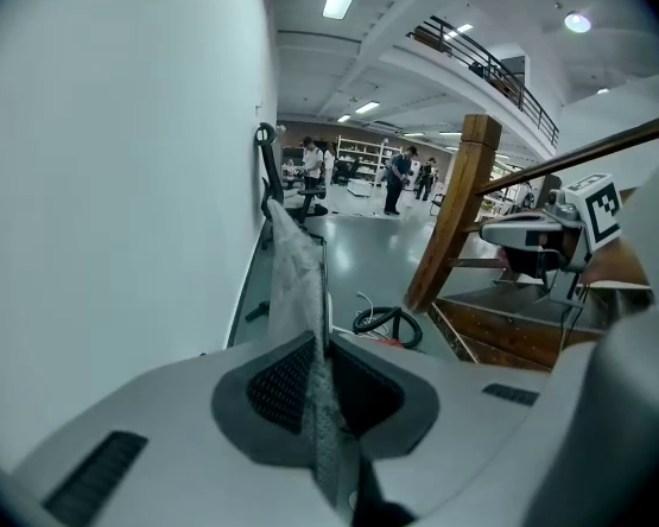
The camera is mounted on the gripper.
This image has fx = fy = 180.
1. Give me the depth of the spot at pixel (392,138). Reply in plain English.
The camera sees the spot at pixel (392,138) at a depth of 417 centimetres.
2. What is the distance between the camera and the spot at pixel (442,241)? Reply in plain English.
The camera sees the spot at pixel (442,241) at a depth of 98 centimetres.
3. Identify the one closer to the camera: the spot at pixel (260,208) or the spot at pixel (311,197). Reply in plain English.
Between the spot at pixel (260,208) and the spot at pixel (311,197), the one closer to the camera is the spot at pixel (311,197).
